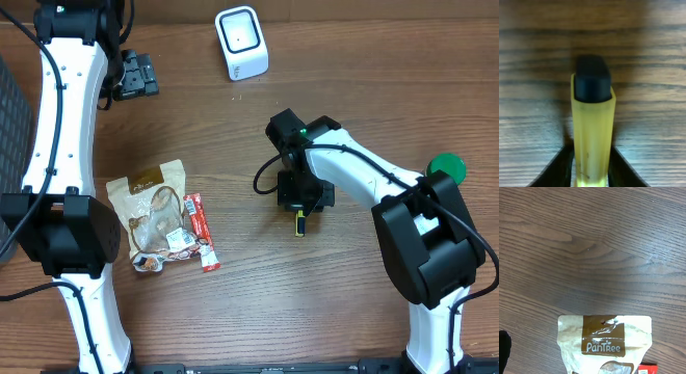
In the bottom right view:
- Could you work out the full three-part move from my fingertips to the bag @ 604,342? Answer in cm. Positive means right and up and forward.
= [+1, -14, +13]
